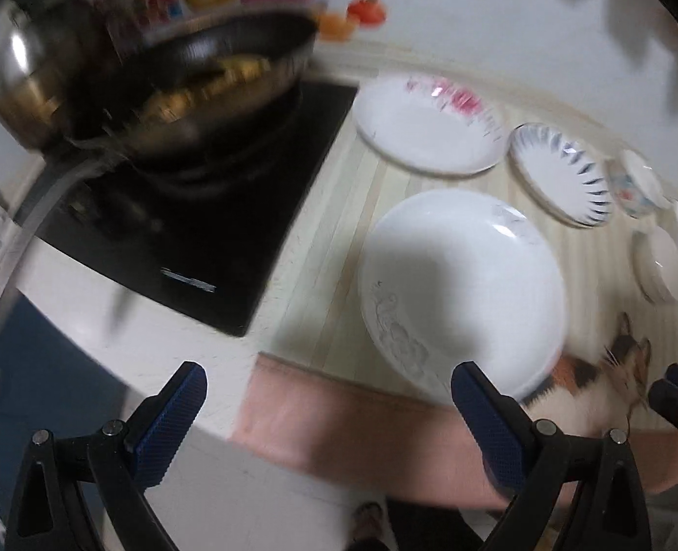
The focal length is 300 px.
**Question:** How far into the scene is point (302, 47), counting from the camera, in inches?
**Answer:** about 8.8 inches

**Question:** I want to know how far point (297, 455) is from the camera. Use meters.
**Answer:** about 0.218 meters

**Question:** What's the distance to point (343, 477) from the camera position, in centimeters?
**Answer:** about 20.9 centimeters

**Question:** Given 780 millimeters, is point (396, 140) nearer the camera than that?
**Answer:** yes

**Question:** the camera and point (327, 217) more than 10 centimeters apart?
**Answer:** yes

